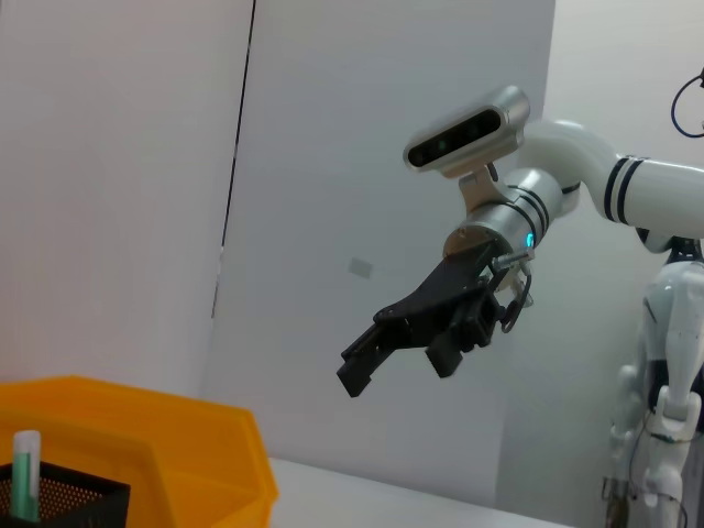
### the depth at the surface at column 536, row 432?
About 225.6 centimetres

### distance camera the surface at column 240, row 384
About 89.4 centimetres

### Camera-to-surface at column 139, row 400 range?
About 56.4 centimetres

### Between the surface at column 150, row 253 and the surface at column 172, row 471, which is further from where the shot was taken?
The surface at column 150, row 253

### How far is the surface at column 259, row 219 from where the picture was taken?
About 90.1 centimetres

